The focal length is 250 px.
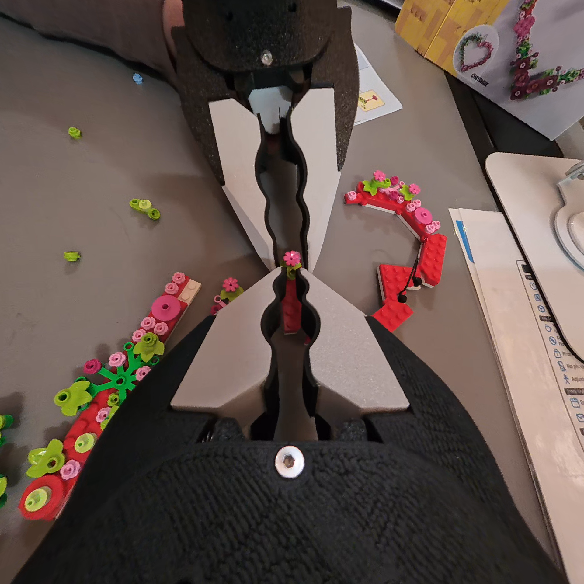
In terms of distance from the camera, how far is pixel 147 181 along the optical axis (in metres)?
0.186

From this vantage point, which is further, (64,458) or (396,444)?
(64,458)

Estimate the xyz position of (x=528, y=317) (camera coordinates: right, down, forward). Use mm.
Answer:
(195, 21, 202)

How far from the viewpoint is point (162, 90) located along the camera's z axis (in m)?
0.219

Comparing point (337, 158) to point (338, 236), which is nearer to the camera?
point (337, 158)

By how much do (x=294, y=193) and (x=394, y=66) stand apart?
24.5cm

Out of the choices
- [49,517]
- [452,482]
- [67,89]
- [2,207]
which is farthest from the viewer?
[67,89]

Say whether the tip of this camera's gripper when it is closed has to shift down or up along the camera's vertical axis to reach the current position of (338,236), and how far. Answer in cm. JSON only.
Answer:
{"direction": "up", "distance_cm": 3.1}

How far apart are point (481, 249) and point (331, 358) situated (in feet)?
0.718

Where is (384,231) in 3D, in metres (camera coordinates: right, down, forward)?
(0.078, -0.051, 0.208)

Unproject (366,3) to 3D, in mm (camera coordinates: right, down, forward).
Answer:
(103, -399, 339)

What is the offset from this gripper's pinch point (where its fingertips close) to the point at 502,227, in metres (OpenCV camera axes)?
(0.201, -0.048, 0.080)

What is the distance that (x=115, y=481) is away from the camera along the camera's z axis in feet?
0.167

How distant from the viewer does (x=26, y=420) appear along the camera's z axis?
12.5 centimetres

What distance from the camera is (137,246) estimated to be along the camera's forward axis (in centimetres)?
16.7

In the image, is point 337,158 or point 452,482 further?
point 337,158

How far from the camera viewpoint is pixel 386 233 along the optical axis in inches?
8.17

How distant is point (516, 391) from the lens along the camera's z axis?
17.7 cm

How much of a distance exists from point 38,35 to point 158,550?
1.244 feet

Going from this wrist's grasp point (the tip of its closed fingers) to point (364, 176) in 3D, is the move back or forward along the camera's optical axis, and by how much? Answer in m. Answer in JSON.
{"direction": "forward", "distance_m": 0.073}

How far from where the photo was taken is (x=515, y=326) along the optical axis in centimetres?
19.7

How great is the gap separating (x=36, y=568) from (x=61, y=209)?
0.651 feet

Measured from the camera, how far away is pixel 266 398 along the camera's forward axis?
7.2 centimetres

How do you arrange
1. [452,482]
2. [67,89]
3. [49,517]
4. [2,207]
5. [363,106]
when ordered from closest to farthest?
[452,482], [49,517], [2,207], [67,89], [363,106]

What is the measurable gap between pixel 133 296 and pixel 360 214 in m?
0.182

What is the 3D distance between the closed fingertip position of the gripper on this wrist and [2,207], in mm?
193

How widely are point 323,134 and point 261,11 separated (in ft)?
0.195
